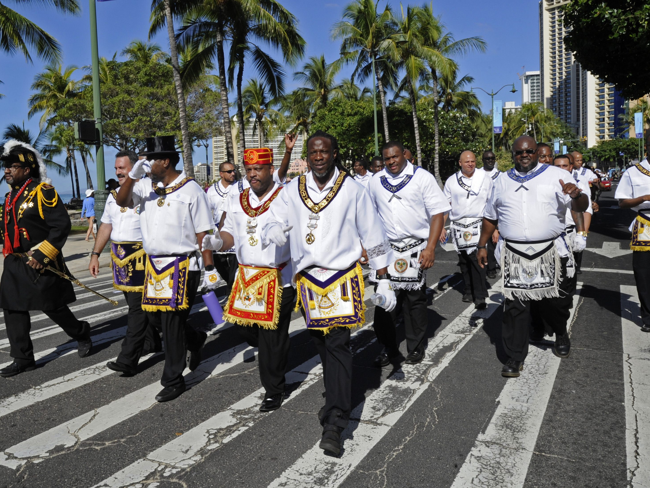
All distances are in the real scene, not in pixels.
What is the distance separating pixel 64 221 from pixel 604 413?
16.1 ft

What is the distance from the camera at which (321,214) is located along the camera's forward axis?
3.92 meters

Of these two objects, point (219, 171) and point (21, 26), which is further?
point (21, 26)

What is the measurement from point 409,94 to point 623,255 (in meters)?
34.4

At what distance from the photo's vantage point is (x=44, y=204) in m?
5.55

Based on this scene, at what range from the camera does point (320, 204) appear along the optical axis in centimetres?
393

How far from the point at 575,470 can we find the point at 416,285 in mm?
2299

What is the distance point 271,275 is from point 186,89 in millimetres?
26945

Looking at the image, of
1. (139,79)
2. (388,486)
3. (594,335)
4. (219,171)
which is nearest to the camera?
(388,486)

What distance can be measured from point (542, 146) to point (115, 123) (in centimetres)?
3432

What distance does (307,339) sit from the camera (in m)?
6.37

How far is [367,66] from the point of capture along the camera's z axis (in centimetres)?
3803

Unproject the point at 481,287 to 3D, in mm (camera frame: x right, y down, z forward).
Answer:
(2016, 562, 7574)

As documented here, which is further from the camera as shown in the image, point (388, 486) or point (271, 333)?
point (271, 333)

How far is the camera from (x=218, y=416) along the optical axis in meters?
4.35

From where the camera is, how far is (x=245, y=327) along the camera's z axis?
4.53 metres

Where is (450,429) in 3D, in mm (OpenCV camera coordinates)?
(850, 1252, 3966)

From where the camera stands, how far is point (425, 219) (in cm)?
550

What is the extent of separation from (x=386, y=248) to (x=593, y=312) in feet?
14.3

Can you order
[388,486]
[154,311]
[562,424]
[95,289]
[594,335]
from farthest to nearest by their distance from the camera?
[95,289] → [594,335] → [154,311] → [562,424] → [388,486]

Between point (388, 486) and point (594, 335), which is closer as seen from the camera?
point (388, 486)

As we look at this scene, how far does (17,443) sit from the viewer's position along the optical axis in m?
3.99

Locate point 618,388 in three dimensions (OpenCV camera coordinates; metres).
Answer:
(2.35, 1.15, 4.65)
